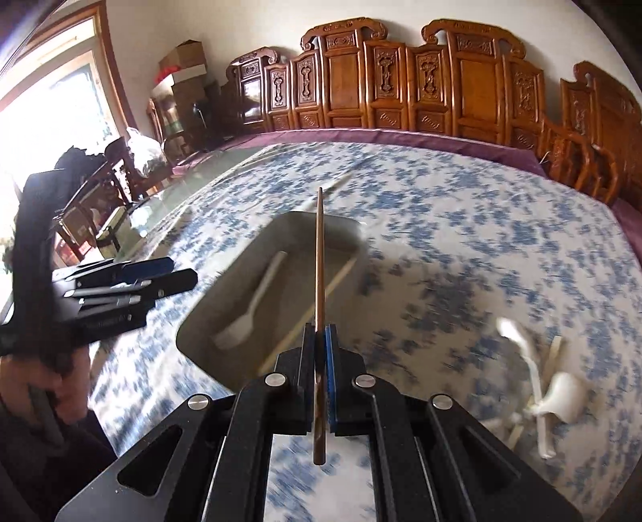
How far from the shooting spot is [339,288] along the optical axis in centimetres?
21.1

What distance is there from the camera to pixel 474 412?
15.0 cm

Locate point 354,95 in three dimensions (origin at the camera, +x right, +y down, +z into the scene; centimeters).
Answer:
(18.5, -93.2, 106.7)

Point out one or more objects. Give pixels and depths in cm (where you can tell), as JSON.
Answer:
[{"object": "white utensil", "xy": [239, 328], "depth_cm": 23.6}, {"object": "brown chopstick", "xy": [319, 261]}, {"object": "pale chopstick", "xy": [341, 276]}, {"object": "tray", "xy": [289, 220], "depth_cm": 30.2}]

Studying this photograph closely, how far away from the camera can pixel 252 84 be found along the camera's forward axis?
132.0cm

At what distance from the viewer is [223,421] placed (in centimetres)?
6.5

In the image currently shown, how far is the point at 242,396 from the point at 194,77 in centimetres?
219.4

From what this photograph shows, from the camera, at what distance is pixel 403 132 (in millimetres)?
988

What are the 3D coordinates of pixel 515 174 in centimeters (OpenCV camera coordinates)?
(44.4, -21.9, 39.9)

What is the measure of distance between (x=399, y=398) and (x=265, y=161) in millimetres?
678

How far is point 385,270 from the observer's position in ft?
0.916

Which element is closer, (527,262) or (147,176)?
(527,262)

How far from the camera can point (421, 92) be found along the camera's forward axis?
0.886 m

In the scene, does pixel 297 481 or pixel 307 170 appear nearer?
pixel 297 481

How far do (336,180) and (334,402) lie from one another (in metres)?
0.444

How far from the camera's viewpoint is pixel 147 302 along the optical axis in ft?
0.444

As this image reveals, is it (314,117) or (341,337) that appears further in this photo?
(314,117)

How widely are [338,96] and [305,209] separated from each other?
1.119m
